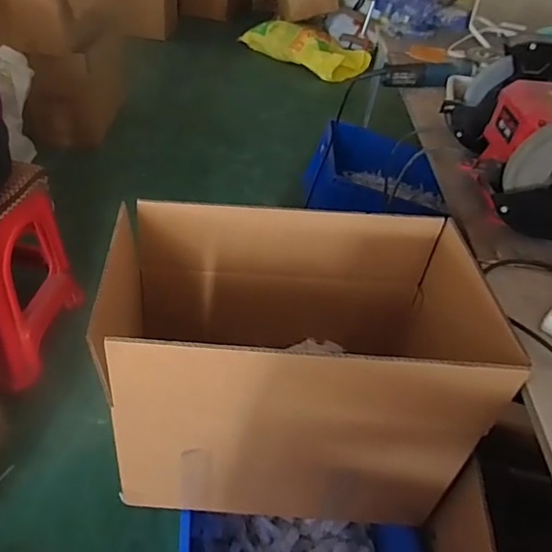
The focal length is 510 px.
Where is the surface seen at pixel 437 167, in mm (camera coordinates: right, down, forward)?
(324, -240, 1128)

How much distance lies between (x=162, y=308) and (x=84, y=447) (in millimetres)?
447

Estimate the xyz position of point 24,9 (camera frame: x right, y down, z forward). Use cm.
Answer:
(-108.4, -115.4, 192.7)

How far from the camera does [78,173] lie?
8.323 feet

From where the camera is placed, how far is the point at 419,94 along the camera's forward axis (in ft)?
4.438

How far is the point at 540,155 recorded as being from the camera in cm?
81.6

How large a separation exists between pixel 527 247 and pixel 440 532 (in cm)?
51.1

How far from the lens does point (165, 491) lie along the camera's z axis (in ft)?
2.873

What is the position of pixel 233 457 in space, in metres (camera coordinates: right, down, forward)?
(-0.077, 0.272, 0.814)

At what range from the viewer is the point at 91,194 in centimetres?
258.2

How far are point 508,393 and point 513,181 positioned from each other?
33.3 cm

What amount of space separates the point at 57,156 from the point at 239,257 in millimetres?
1936

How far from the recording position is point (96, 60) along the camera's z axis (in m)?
2.275

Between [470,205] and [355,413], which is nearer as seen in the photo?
[355,413]

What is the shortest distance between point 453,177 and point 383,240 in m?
0.265

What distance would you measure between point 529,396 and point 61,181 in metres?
2.409

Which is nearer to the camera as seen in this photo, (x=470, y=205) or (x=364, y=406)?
(x=364, y=406)

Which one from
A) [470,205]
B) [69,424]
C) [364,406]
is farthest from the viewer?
[69,424]

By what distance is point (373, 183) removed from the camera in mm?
1940

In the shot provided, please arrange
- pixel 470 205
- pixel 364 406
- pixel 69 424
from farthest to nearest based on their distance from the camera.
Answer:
pixel 69 424 > pixel 470 205 > pixel 364 406

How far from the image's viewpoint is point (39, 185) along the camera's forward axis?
1.211 m

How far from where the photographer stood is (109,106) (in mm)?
2467

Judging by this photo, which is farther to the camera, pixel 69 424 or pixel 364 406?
pixel 69 424
